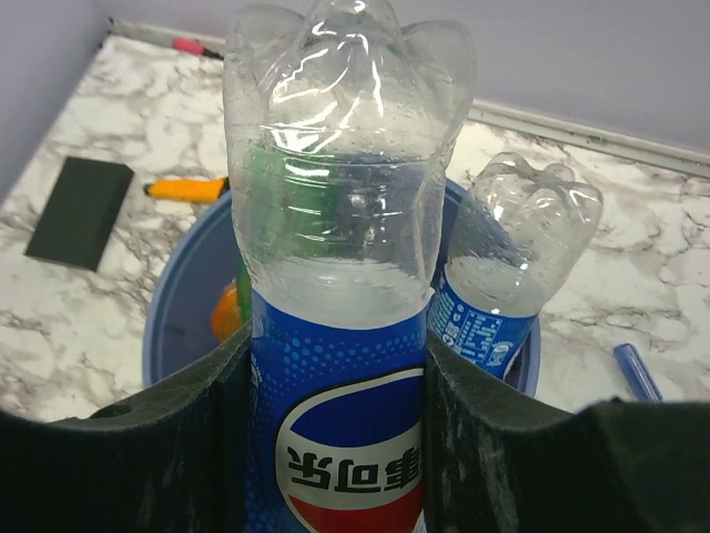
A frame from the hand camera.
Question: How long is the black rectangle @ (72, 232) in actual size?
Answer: Roughly 15.5 cm.

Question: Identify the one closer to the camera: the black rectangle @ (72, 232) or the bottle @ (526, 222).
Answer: Going with the bottle.

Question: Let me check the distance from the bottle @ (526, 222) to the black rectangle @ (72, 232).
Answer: Around 62.3 cm.

